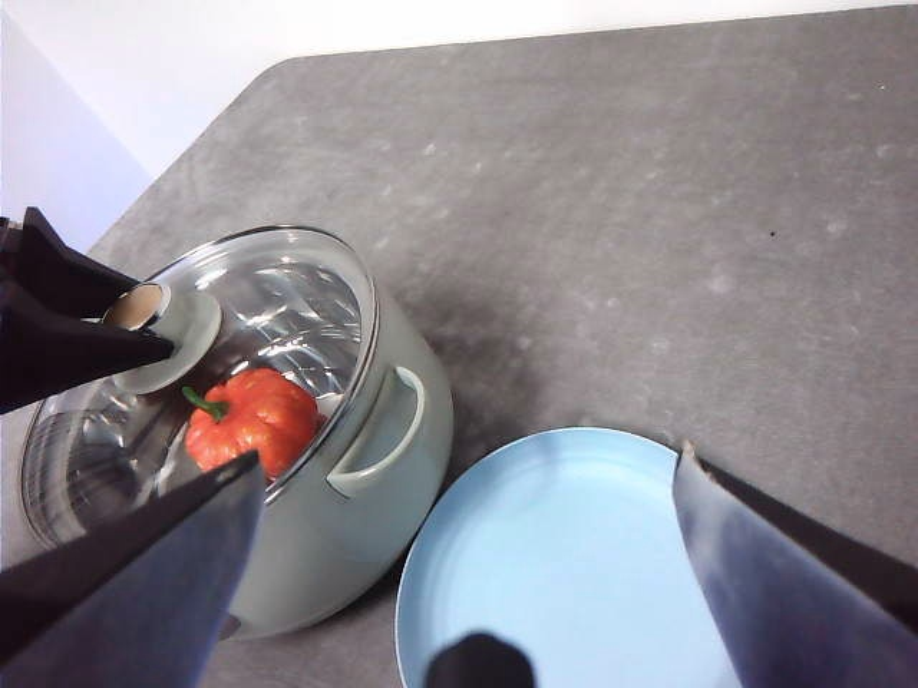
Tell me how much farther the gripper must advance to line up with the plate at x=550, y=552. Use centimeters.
About 20 cm.
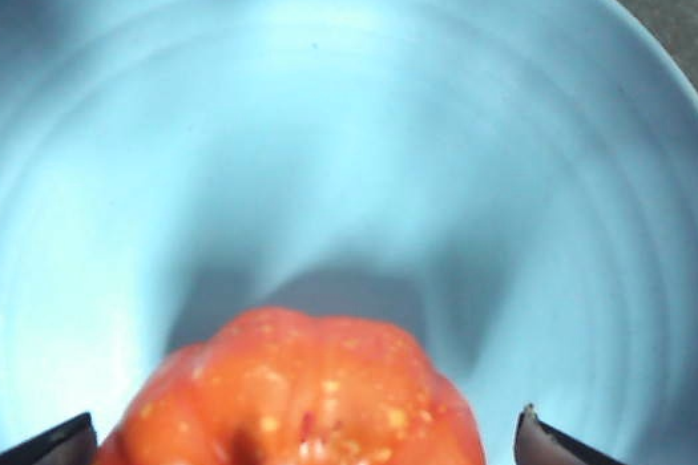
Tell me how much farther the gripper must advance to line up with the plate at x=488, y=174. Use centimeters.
About 3 cm.
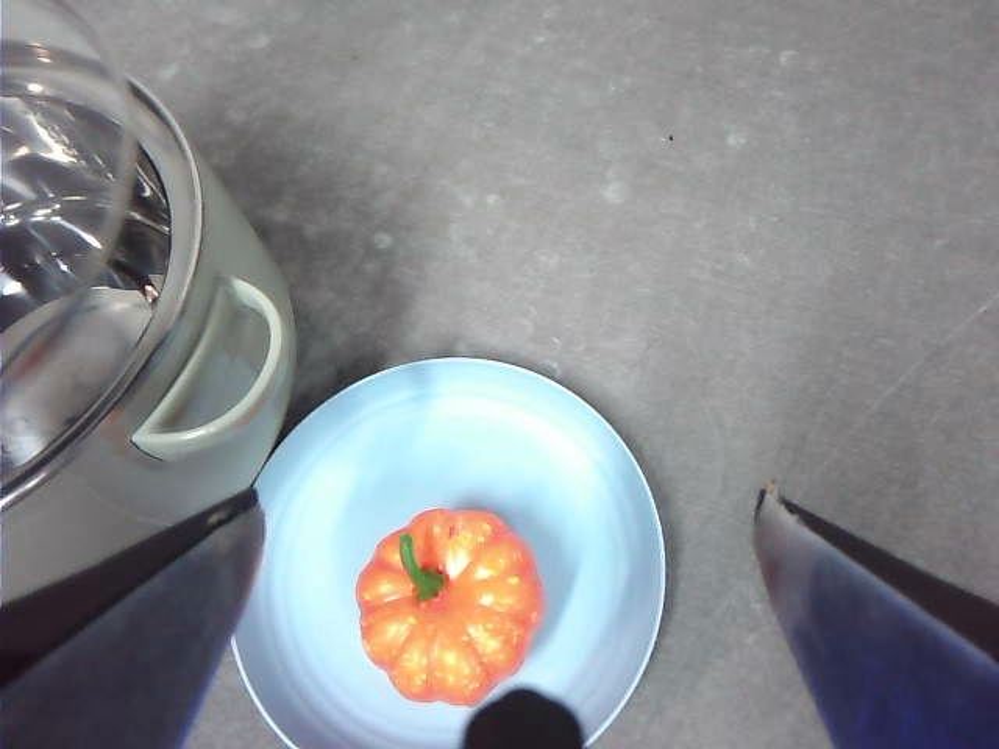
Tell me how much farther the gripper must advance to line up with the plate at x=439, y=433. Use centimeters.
About 22 cm.
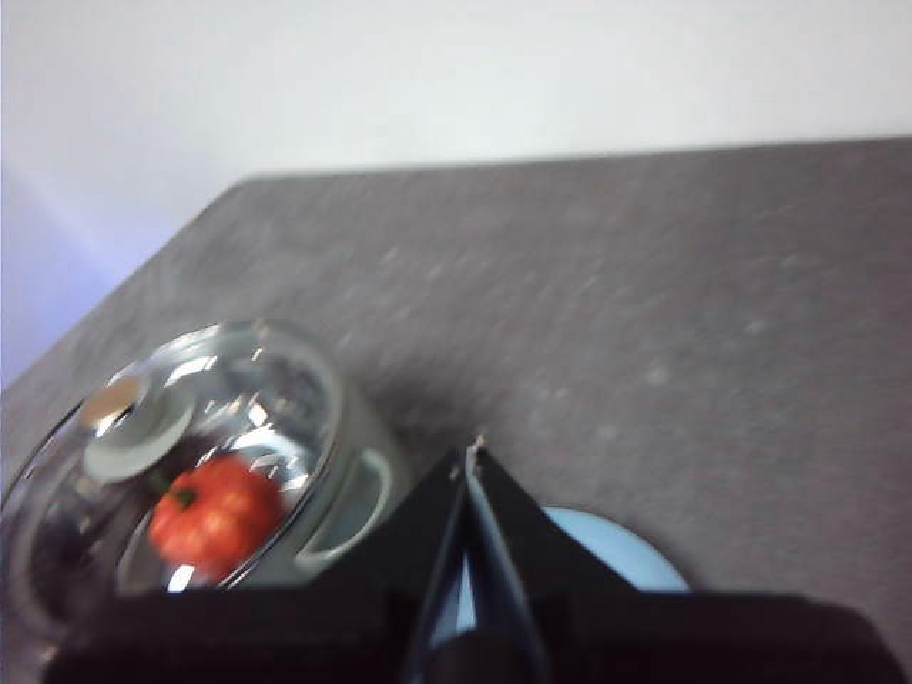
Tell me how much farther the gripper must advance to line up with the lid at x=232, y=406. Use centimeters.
About 34 cm.
